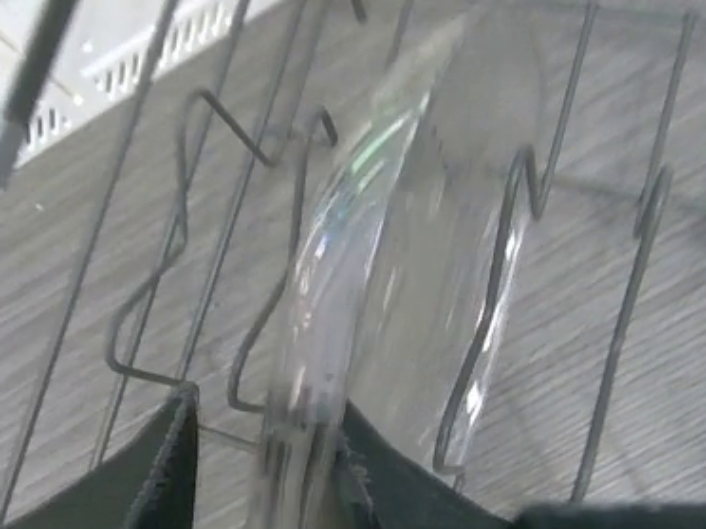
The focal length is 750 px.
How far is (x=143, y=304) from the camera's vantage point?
28.6 centimetres

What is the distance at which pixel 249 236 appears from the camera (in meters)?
0.285

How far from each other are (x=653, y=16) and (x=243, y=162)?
155mm

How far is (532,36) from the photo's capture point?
0.920 feet

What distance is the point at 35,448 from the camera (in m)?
0.282

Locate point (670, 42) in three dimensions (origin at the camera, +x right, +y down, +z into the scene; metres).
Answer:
(0.108, -0.076, 0.271)

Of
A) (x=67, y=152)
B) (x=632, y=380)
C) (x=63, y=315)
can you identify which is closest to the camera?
(x=632, y=380)

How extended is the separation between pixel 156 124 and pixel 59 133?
1.75 inches

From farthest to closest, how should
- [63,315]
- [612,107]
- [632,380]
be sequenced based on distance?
[63,315] > [612,107] > [632,380]

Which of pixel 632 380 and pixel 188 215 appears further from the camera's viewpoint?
pixel 188 215

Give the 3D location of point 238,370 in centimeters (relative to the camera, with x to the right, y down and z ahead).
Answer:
(-4.2, 3.9, 27.0)

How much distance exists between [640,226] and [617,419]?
6.4 centimetres

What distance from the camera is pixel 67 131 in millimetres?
313

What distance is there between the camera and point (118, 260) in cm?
29.5

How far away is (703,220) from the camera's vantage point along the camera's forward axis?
0.831 feet

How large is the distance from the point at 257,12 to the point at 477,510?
261 millimetres

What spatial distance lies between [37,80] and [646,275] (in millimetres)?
195

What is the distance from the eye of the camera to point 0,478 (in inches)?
11.08

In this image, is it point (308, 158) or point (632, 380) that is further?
point (308, 158)

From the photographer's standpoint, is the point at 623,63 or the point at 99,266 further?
the point at 99,266

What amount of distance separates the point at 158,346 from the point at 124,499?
0.659 ft

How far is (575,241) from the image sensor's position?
0.260 meters

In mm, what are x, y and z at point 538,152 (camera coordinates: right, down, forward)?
(64, -38, 270)
